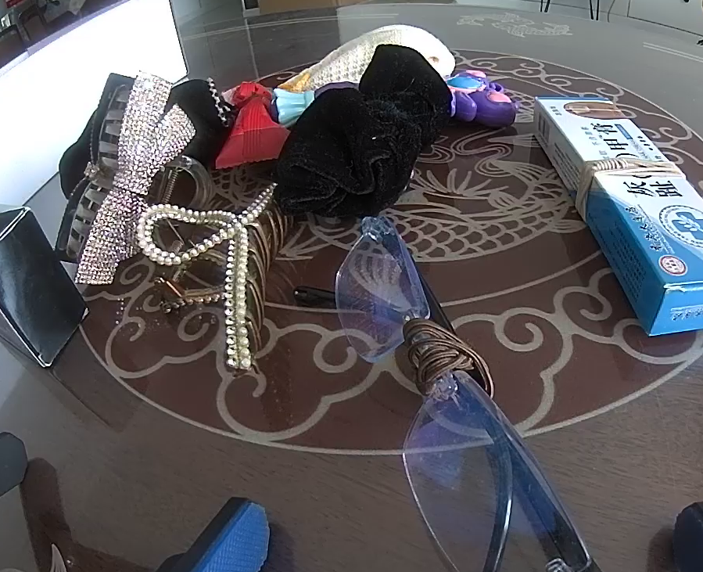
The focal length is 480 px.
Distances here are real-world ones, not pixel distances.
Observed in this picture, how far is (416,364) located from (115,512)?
10.3 cm

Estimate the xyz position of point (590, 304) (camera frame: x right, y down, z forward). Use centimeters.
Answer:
(7.7, 0.5, 14.4)

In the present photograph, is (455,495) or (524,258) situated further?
(524,258)

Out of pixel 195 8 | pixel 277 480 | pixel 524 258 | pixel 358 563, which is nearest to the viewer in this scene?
pixel 358 563

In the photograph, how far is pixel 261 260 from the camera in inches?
6.46

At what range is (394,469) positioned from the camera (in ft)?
0.39

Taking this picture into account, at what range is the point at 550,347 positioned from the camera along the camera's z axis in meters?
0.14

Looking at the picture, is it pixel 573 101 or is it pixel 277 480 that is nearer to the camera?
pixel 277 480

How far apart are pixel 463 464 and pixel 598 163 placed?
12.1cm

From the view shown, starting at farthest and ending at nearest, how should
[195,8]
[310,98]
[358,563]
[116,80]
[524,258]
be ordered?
[195,8], [310,98], [116,80], [524,258], [358,563]

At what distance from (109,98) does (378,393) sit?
7.02 inches

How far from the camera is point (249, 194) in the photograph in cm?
22.8

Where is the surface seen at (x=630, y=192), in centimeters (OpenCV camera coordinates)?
(9.5, -3.7, 14.7)

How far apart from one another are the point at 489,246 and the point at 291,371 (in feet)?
0.28

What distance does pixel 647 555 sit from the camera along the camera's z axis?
0.280ft

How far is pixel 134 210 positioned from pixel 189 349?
6.6 cm

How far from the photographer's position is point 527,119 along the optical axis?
0.24 metres

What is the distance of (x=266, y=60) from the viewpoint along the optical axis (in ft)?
1.33

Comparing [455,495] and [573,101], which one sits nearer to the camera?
[455,495]

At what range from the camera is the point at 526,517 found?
9.9 cm

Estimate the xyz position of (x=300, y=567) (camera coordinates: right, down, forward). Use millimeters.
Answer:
(-16, 67, 104)

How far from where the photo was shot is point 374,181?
0.17 meters

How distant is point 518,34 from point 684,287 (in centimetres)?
35.4
